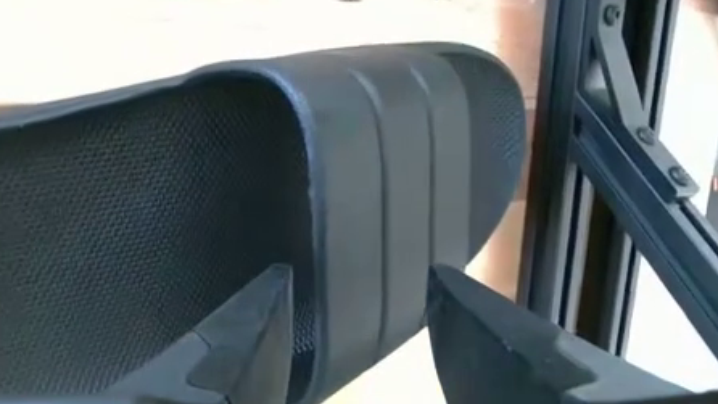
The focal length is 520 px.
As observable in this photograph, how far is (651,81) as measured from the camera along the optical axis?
26.3 cm

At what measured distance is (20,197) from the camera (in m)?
0.125

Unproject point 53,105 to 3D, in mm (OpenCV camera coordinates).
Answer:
(-77, -24, 125)

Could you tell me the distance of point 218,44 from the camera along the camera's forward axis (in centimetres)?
15.8

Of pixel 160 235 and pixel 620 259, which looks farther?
pixel 620 259

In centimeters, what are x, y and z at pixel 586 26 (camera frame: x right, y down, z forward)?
(10.0, -7.8, 23.8)

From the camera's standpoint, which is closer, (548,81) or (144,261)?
(144,261)

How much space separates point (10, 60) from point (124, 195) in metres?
0.045

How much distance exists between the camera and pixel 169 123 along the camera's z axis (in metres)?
0.137

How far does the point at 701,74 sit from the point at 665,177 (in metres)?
0.149

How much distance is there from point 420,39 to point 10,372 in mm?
173

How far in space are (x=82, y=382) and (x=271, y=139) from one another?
0.286 ft

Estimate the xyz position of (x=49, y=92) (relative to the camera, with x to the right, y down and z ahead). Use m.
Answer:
(-0.084, -0.030, 0.134)

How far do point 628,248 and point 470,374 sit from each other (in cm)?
23.0

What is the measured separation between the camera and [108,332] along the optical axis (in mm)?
143

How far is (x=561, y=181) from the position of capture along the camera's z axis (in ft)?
0.823

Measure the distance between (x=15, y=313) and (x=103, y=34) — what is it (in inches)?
3.09

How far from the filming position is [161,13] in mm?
147

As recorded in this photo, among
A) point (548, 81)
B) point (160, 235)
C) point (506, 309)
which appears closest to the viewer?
point (506, 309)

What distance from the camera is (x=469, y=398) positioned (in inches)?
3.38

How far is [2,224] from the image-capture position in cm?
12.4

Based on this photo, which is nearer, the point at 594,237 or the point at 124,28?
the point at 124,28

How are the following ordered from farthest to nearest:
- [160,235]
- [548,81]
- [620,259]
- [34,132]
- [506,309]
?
[620,259], [548,81], [160,235], [34,132], [506,309]
